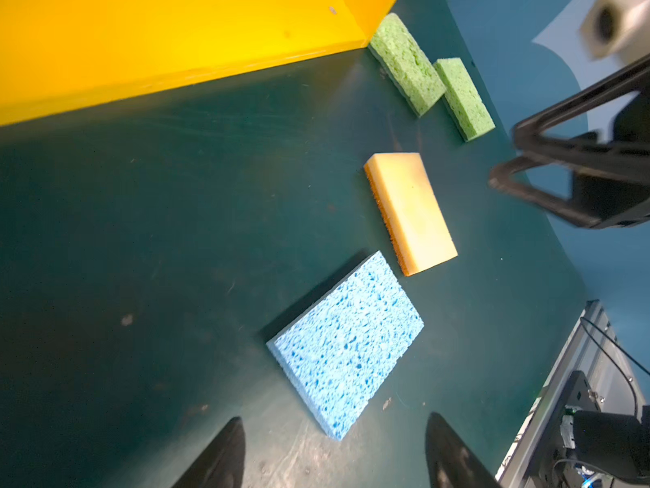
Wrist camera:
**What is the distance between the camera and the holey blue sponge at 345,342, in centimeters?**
19.3 cm

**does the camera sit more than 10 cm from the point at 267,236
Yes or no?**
yes

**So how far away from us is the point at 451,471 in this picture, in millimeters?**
62 mm

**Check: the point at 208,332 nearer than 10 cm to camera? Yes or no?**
no

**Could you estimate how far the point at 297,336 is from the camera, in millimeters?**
177 mm

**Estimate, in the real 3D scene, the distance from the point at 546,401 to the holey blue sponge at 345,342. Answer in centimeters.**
32.3 cm

